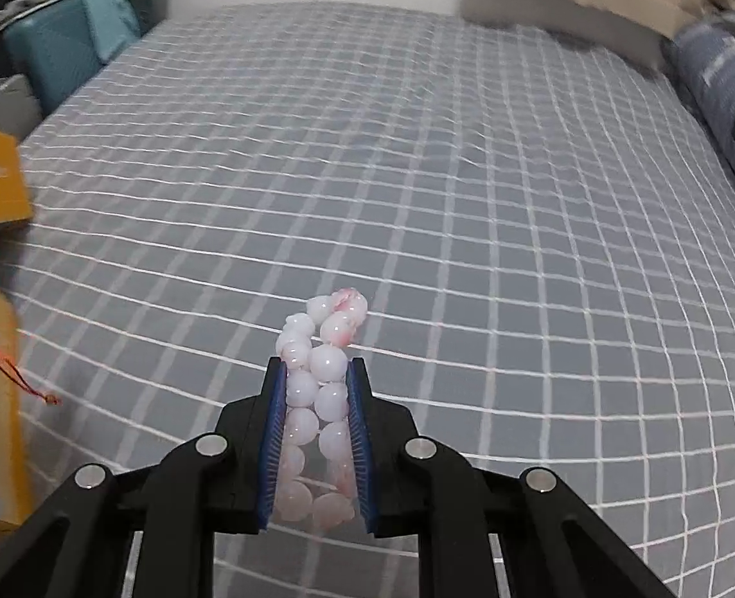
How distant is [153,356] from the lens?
28.8 centimetres

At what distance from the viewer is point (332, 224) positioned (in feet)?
1.317

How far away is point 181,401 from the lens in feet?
0.877

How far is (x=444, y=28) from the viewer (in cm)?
74.7

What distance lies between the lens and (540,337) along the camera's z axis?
0.327 m

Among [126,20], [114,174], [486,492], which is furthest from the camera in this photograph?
[126,20]

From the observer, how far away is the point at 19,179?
0.350 metres

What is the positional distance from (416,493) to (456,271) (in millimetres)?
317

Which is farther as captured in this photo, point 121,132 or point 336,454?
point 121,132

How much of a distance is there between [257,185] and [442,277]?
0.243 metres

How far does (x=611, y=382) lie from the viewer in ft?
0.971

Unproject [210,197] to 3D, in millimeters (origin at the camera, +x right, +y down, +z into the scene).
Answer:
(-182, -119, 425)

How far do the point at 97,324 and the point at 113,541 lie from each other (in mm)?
323

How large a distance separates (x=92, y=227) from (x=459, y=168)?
1.527 ft

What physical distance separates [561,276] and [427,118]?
32.9 cm

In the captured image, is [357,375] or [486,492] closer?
[486,492]

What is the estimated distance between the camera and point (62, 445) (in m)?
0.227

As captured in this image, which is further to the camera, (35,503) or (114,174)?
(114,174)

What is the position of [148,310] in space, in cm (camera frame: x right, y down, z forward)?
(-19.6, 1.2, 31.7)

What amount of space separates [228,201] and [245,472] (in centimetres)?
40.2

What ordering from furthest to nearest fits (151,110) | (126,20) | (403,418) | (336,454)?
(126,20) > (151,110) > (336,454) > (403,418)

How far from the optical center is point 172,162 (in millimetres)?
474

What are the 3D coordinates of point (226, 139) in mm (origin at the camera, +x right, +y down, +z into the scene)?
(-199, -229, 510)
